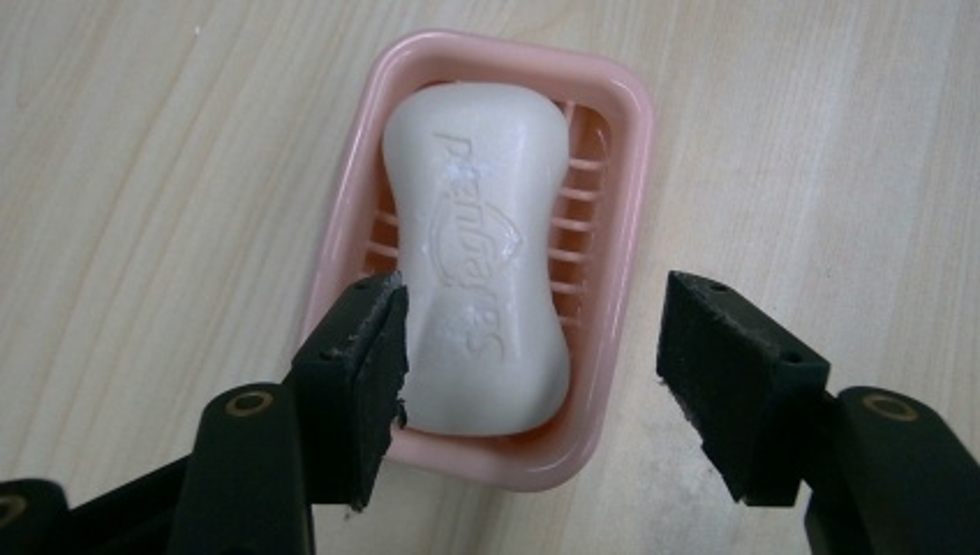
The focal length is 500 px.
Q1. Picture-wise, does getting the pink soap dish at [528, 461] to the soap bar require moving it down or up?
A1. up

Q2. Is the soap bar wider than 0.083 m in width? Answer yes or no.
A2. no

